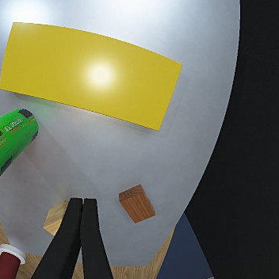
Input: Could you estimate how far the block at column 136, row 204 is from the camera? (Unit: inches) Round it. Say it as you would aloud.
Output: Ten inches.
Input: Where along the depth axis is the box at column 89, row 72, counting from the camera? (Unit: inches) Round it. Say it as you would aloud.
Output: Six inches.
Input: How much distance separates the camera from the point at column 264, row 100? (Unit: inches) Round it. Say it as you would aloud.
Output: Seventeen inches.
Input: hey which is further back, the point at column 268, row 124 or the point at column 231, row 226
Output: The point at column 231, row 226.
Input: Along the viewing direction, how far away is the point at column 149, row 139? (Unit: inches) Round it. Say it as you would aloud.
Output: Nine inches.
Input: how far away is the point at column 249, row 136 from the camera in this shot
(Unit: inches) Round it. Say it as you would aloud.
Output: Twenty inches.
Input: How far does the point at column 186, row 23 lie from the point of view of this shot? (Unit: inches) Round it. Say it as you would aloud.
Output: Seven inches.
